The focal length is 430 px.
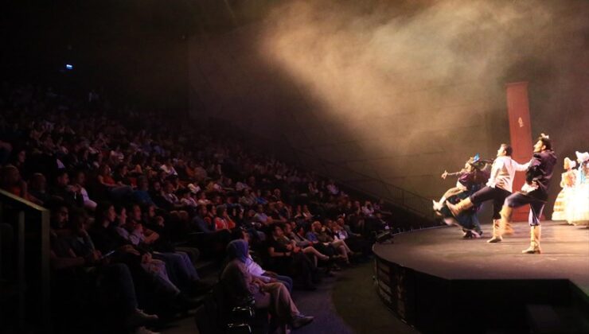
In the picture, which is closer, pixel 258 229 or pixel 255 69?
pixel 258 229

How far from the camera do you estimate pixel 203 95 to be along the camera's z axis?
661 inches

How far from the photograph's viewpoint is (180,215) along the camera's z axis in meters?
6.66

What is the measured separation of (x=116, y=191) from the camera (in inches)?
253

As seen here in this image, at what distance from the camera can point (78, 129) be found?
31.9ft

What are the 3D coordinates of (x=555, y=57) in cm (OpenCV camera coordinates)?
(676, -283, 1123)

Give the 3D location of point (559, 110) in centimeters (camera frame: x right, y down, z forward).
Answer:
(706, -149, 1155)

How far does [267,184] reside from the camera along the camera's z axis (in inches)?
471

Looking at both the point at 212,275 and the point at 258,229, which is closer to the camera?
the point at 212,275

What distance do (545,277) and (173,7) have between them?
45.9 ft

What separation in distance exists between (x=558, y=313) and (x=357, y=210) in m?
8.07

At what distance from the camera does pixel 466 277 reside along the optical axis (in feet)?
12.3

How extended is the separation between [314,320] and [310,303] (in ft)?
2.77

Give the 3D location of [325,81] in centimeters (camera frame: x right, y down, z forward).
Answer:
(103, -287, 1458)

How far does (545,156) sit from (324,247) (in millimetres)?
3904

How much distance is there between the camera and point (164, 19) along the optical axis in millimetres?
15258

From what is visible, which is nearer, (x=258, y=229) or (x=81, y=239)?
(x=81, y=239)

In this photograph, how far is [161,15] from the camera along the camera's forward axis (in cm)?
1495

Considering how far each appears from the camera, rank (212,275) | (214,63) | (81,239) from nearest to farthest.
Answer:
(81,239)
(212,275)
(214,63)

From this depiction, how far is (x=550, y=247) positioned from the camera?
570 centimetres

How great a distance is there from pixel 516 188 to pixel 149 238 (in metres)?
9.66

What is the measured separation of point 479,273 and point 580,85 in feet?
31.4

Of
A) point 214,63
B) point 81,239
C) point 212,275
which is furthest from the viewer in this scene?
point 214,63
